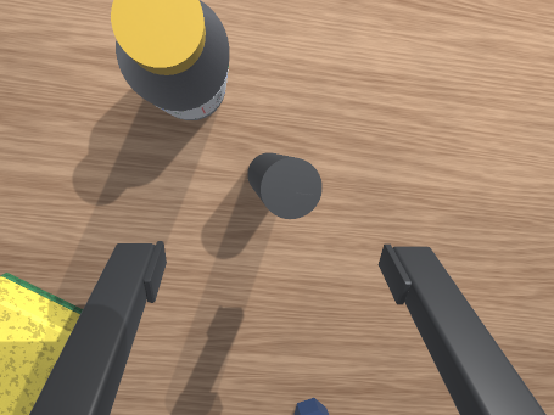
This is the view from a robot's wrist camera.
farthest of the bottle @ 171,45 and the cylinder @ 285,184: the cylinder
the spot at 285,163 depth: 17 cm
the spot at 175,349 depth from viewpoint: 26 cm
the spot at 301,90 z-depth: 24 cm
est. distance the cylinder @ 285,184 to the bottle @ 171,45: 9 cm
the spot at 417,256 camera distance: 12 cm
